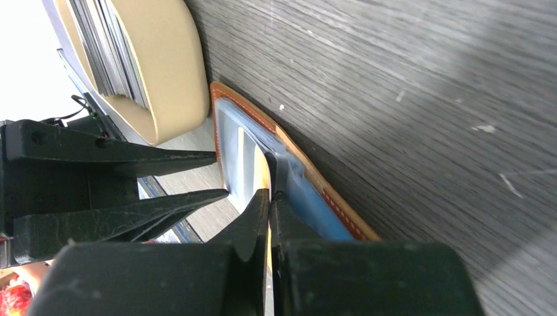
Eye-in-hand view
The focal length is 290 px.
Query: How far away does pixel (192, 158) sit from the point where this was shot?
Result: Depth: 20.5 centimeters.
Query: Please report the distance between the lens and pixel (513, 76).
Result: Roughly 6.9 centimeters from the viewpoint.
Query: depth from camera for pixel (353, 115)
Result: Maybe 11.2 centimeters.
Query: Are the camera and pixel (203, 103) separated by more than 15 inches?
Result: no
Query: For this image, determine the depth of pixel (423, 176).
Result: 9.9 centimeters or so.
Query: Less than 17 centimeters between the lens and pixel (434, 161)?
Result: yes
